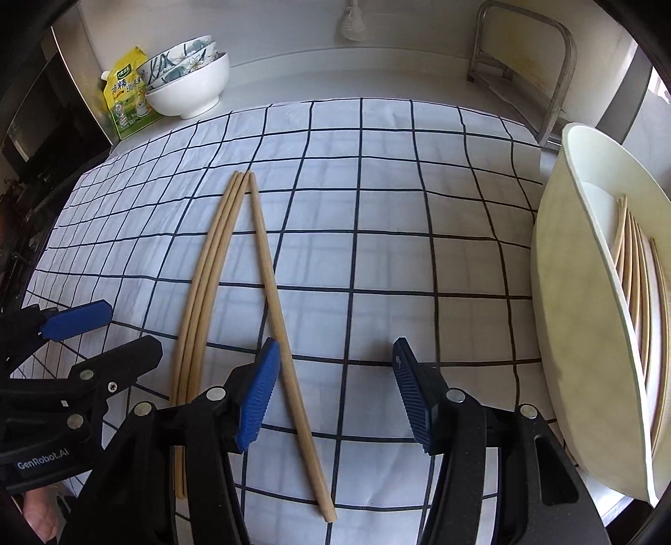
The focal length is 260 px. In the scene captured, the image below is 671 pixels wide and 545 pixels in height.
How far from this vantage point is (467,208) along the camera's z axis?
157 millimetres

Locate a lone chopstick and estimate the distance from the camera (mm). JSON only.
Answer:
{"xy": [279, 319], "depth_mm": 135}

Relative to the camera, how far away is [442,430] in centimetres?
6.6

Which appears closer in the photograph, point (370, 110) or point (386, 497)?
point (386, 497)

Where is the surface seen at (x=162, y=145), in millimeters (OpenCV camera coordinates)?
(-214, -173, 229)

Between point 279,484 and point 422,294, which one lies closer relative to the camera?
point 279,484

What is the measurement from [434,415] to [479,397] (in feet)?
0.194

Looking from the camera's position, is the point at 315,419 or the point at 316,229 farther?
the point at 316,229

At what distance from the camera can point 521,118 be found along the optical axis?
7.81 inches

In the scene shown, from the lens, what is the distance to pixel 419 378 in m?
0.087

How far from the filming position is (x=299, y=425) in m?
0.111

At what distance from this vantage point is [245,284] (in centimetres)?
14.8

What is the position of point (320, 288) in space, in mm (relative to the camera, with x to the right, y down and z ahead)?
(-9, 2, 143)

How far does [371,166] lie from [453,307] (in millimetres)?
121

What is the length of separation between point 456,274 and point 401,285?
0.034 metres

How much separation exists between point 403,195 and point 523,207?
0.332 ft

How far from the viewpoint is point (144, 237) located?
0.570 feet

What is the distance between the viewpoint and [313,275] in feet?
0.480
